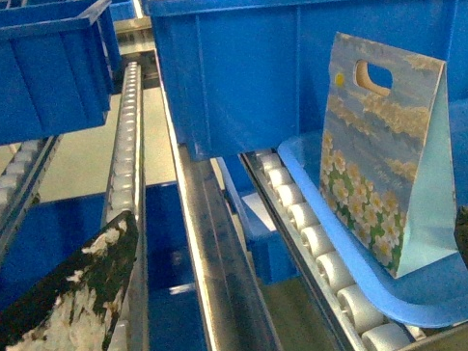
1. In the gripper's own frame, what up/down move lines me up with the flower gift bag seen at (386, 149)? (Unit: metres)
0.071 down
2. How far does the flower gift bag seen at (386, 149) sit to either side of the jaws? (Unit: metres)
0.074 to the right
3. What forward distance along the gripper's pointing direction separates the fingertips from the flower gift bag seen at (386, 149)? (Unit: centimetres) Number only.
14.4
